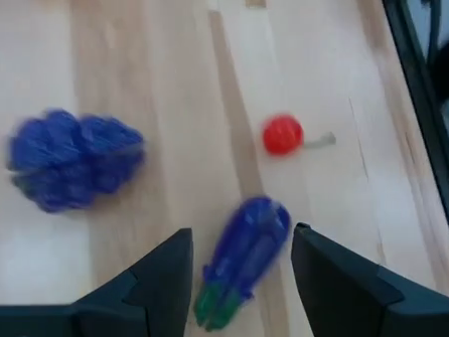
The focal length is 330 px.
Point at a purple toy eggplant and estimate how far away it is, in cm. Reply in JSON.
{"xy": [258, 229], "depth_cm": 16.7}
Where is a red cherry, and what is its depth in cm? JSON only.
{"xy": [282, 130], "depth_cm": 19.4}
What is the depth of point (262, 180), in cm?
20.7
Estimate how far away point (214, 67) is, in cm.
21.8
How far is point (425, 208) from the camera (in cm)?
22.3
